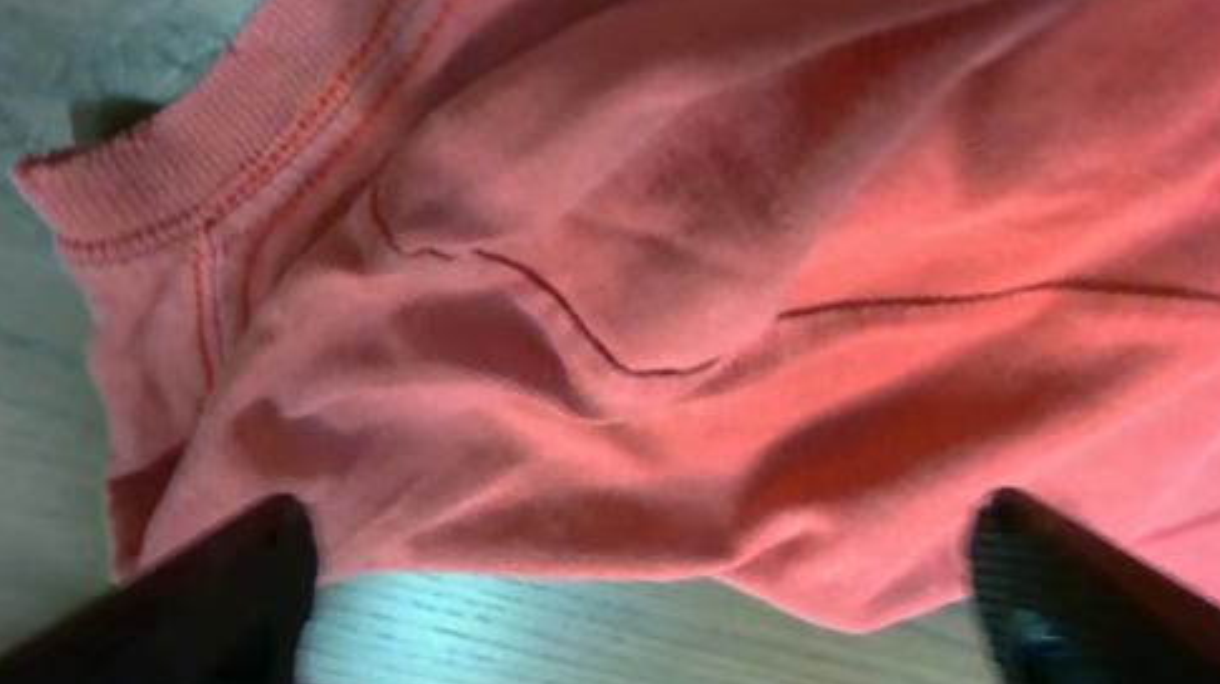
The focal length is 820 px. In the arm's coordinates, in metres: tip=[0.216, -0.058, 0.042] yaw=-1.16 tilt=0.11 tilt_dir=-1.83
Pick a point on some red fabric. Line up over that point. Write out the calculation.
Red fabric: at (793, 167)
Where the gripper would land: (616, 321)
Offset right in the picture: about 0.025 m
Offset up in the picture: about 0.027 m
Picture right, in the arm's axes = (cos(yaw), sin(yaw)) = (cos(-1.16), sin(-1.16)) = (0.399, -0.917)
Picture up, in the arm's axes = (-sin(yaw), cos(yaw)) = (0.917, 0.399)
Move = offset right * picture right + offset up * picture up = 0.025 * (0.399, -0.917) + 0.027 * (0.917, 0.399) = (0.035, -0.012) m
Goal = tip + move = (0.216, -0.058) + (0.035, -0.012) = (0.251, -0.070) m
Distance to move = sqrt(0.035^2 + (-0.012)^2) = 0.037 m
Already lined up (within 0.02 m)? 0.037 >= 0.02, so no
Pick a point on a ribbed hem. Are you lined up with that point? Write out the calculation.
Ribbed hem: at (122, 194)
Where the gripper would land: (616, 321)
Offset right in the picture: about -0.077 m
Offset up in the picture: about 0.019 m
Picture right, in the arm's axes = (cos(yaw), sin(yaw)) = (cos(-1.16), sin(-1.16)) = (0.399, -0.917)
Picture up, in the arm's axes = (-sin(yaw), cos(yaw)) = (0.917, 0.399)
Move = offset right * picture right + offset up * picture up = -0.077 * (0.399, -0.917) + 0.019 * (0.917, 0.399) = (-0.013, 0.078) m
Goal = tip + move = (0.216, -0.058) + (-0.013, 0.078) = (0.203, 0.020) m
Distance to move = sqrt((-0.013)^2 + 0.078^2) = 0.079 m
Lined up (within 0.02 m)? 0.079 >= 0.02, so no
